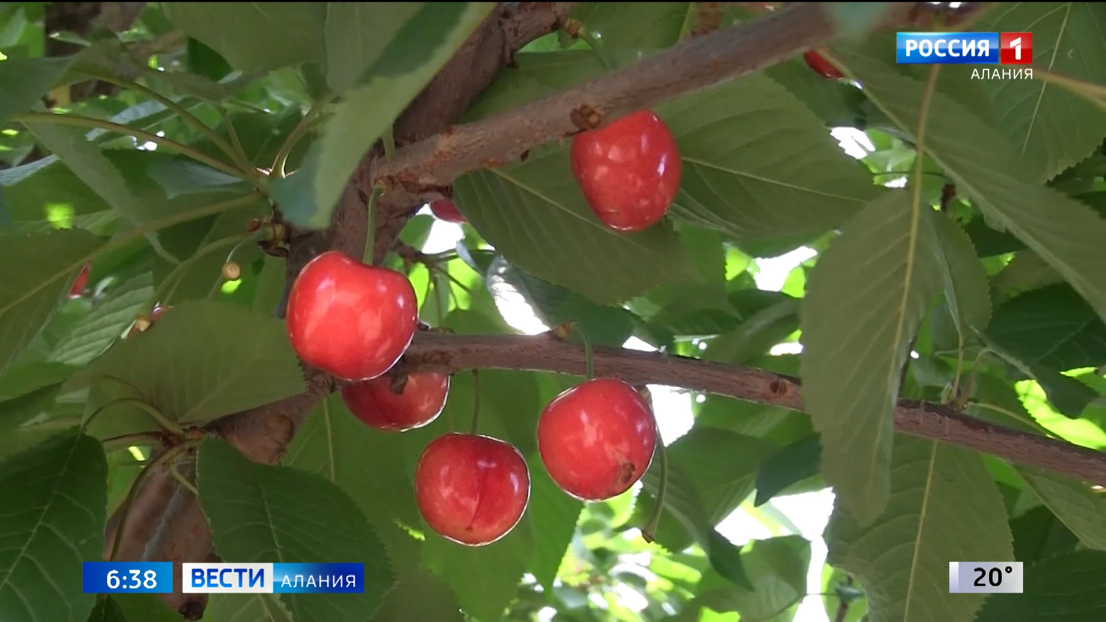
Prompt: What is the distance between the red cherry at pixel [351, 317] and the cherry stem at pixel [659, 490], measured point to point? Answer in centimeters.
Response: Approx. 8.1 centimeters

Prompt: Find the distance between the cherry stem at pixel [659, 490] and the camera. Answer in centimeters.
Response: Approx. 28.2 centimeters

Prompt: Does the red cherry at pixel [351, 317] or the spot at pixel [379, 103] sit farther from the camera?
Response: The red cherry at pixel [351, 317]

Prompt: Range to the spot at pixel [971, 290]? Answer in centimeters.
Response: Approx. 30.4 centimeters

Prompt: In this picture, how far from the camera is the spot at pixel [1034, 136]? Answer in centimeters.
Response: Approx. 30.8 centimeters

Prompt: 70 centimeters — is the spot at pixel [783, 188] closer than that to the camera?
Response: Yes

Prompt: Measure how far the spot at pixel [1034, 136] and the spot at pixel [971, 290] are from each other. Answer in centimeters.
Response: Approx. 3.8 centimeters

